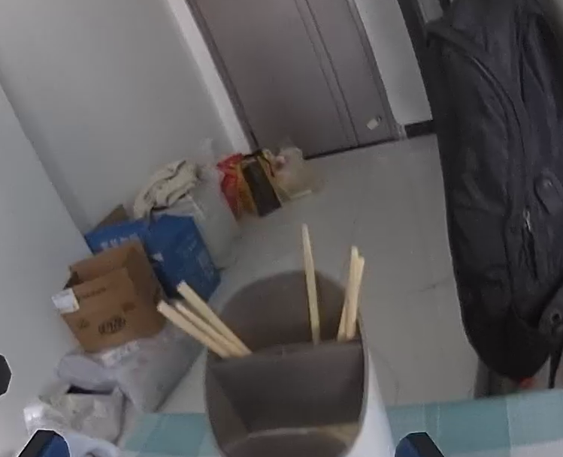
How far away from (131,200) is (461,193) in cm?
149.0

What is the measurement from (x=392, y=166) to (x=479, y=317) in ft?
5.445

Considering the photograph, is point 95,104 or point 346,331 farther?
point 95,104

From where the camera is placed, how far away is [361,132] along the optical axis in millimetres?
2531

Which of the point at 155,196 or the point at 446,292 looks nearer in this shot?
the point at 446,292

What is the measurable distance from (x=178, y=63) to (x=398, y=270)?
161.5 centimetres

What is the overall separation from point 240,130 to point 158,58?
0.699 m

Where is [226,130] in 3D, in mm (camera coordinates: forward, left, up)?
(2642, 307, 572)

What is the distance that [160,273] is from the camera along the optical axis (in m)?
1.381

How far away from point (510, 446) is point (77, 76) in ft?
5.689

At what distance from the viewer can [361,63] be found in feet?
7.655

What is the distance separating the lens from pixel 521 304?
455 millimetres

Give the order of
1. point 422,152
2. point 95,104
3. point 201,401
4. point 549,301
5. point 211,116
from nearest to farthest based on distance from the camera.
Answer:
point 549,301 < point 201,401 < point 95,104 < point 422,152 < point 211,116

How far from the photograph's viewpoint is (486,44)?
14.96 inches

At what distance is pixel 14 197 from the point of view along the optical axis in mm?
1178

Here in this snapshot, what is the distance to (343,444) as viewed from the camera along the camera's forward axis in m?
0.235

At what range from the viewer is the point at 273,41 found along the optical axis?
7.829ft

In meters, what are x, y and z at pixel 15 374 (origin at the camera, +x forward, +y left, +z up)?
(1.048, 0.713, -0.371)

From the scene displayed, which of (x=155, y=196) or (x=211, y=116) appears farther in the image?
(x=211, y=116)

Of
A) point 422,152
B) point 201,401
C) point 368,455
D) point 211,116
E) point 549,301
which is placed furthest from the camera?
point 211,116

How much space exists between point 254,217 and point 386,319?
1036 mm

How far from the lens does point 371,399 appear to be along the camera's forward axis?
0.246 m

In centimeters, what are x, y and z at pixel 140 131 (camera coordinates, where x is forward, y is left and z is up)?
(186.9, 58.3, 42.3)
